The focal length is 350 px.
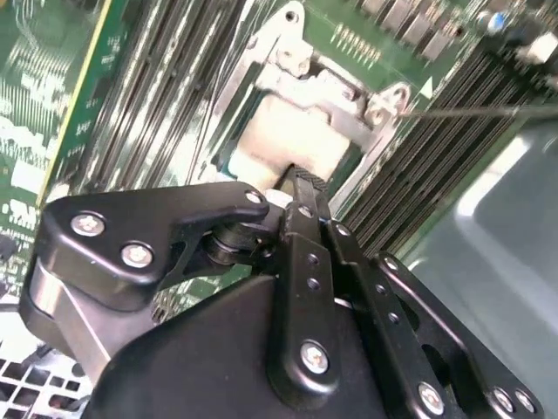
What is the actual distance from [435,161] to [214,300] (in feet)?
0.448

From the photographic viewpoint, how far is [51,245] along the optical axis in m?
0.066

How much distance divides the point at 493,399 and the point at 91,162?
0.539 feet

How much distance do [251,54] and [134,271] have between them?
0.340 feet

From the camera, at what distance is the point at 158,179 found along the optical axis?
0.160m

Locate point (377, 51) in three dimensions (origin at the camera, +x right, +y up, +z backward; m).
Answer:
(0.041, 0.064, -0.143)

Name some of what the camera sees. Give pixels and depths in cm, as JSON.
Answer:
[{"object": "cpu", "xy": [284, 139], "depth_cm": 15.0}]

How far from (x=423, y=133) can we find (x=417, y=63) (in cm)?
3.2

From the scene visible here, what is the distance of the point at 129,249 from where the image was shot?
71 millimetres

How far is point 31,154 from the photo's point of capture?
15.1 centimetres

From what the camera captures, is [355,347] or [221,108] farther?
[221,108]

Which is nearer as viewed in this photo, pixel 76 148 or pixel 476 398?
pixel 476 398

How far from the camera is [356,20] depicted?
136 millimetres

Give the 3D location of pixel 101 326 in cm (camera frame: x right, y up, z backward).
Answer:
(-3.3, -2.2, -6.5)

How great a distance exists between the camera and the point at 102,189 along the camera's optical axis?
6.20 inches

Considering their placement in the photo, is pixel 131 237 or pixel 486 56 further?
pixel 486 56

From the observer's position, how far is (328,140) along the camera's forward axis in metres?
0.152

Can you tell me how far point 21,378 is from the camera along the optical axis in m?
0.217
